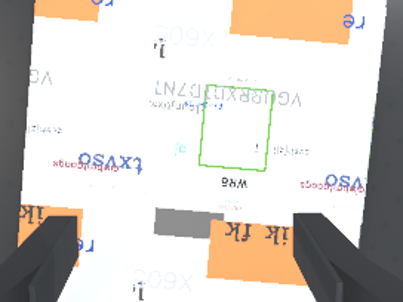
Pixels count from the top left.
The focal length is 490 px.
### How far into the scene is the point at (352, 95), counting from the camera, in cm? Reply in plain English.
Somewhere near 23.9cm.

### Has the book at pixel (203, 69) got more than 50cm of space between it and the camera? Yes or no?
No.

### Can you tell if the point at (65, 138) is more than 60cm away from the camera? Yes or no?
No.

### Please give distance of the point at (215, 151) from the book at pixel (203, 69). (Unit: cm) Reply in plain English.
That's roughly 4.0cm.

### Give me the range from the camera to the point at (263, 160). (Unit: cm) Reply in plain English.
The camera is 24.4cm from the point at (263, 160).

